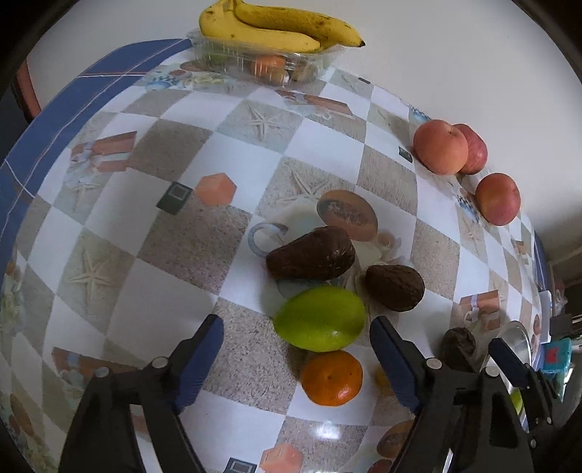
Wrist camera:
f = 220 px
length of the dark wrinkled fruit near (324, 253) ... 5.2 centimetres
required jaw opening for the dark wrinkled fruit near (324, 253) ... 2.9 centimetres
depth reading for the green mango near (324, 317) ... 11.3 centimetres
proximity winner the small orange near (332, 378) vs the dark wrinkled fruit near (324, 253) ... the small orange
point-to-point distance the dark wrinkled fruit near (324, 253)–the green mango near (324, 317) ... 3.7 centimetres
